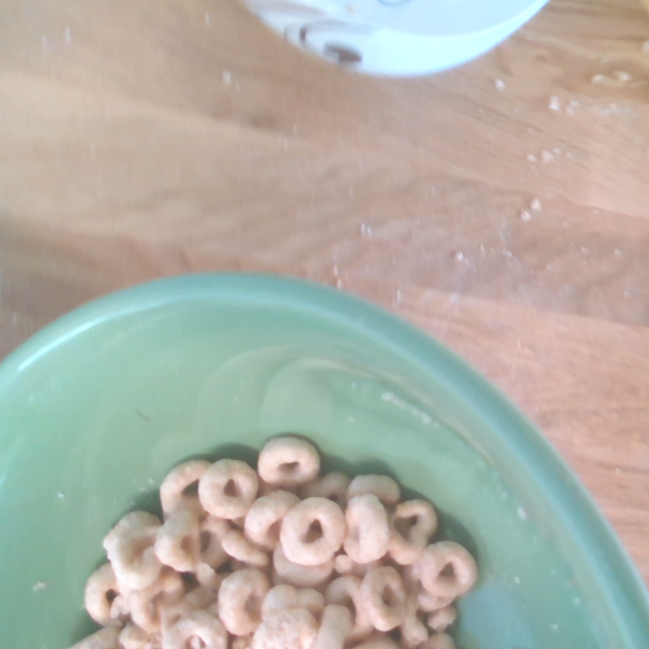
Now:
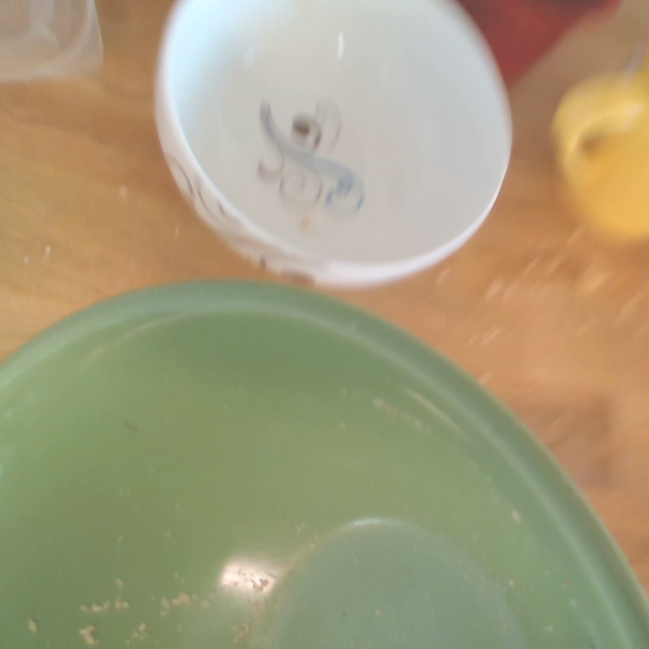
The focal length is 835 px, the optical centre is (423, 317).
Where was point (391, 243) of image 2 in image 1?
[446, 31]
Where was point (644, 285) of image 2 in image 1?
out of view
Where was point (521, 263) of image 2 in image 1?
[585, 75]
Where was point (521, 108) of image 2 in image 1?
out of view
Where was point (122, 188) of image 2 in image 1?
out of view
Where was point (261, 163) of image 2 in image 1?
out of view
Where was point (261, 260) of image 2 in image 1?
[301, 31]
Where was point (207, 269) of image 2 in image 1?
[239, 54]
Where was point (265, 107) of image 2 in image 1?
out of view
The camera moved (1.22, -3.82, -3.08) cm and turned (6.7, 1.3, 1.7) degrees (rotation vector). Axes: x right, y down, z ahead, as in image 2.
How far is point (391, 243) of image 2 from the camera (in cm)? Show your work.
Match in image 1: (446, 31)
Lens distortion: small
Without the rotation = (446, 31) rotated by (-6.7, -1.3, -1.7) degrees = (420, 136)
Parallax in y = 136 - 243 = -107 px
Pixels from centre = 136 - 317 = -181 px
Depth = (focal length * move down - pixels from centre * move ahead) / parallax = (835 * (-3.82) - (-181) * (-3.08)) / (-107) = (-3189.7 - 557.48) / (-107) = -3747.18 / (-107) = 35.0 cm
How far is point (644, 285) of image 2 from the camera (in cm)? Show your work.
Match in image 1: out of view, so can't triangulate
Depth ~ 45.0 cm
